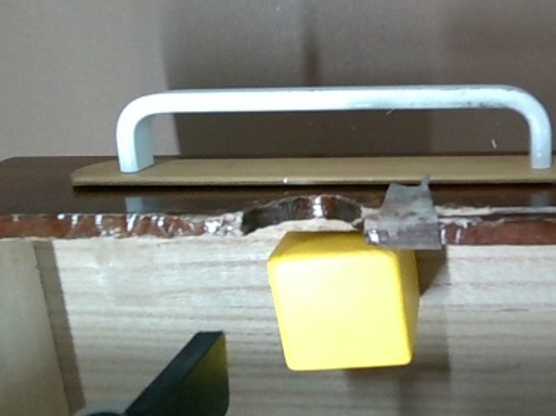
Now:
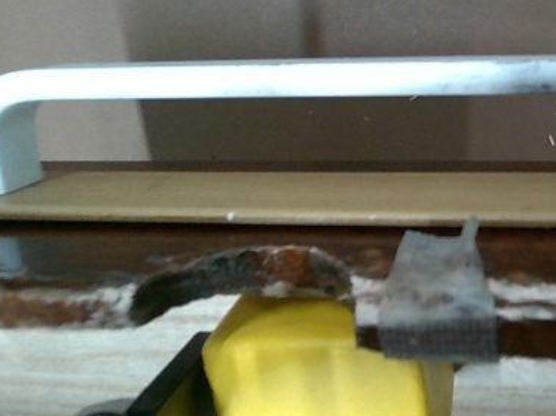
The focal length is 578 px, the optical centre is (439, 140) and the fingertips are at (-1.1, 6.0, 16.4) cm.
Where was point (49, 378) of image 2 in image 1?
[133, 310]
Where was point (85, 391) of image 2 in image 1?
[159, 319]
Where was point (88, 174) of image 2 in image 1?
[183, 160]
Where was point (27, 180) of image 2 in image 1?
[147, 163]
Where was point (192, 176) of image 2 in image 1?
[253, 160]
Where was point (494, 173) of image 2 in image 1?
[442, 156]
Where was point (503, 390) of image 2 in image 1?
[453, 307]
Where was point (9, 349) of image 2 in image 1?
[104, 290]
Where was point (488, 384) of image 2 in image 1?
[442, 303]
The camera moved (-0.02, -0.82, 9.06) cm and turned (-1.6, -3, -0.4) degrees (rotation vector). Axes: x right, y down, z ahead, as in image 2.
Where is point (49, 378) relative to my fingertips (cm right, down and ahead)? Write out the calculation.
Same point in image 1: (133, 310)
Lens distortion: small
Corrected for the turn = (133, 310) rotated by (1.6, 3, 0.4) degrees = (172, 287)
Shift in x = 172 - 49 = 123 px
Pixels from centre = 172 - 439 = -267 px
Depth = (focal length * move right - pixels from centre * move ahead) / shift = (578 * (-0.02) - (-267) * 9.06) / 123 = (-11.56 - (-2419.02)) / 123 = 2407.46 / 123 = 19.6 cm
Right of the camera ~ -13.4 cm
Down from the camera ~ 8.2 cm
Offset = (right, down, depth) - fingertips = (-13.4, 8.2, 19.6) - (-1.1, 6.0, 16.4) = (-12.3, 2.2, 3.2) cm
Between the fingers? no
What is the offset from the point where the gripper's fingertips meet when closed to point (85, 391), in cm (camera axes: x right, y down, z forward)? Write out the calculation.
Same point in image 1: (159, 319)
Lens distortion: small
Corrected for the turn = (159, 319) rotated by (1.6, 3, 0.4) degrees = (196, 296)
Shift in x = 196 - 85 = 111 px
Pixels from centre = 196 - 439 = -243 px
Depth = (focal length * move right - pixels from centre * move ahead) / shift = (578 * (-0.02) - (-243) * 9.06) / 111 = (-11.56 - (-2201.58)) / 111 = 2190.02 / 111 = 19.7 cm
Right of the camera ~ -12.2 cm
Down from the camera ~ 8.7 cm
Offset = (right, down, depth) - fingertips = (-12.2, 8.7, 19.7) - (-1.1, 6.0, 16.4) = (-11.1, 2.7, 3.3) cm
Between the fingers? no
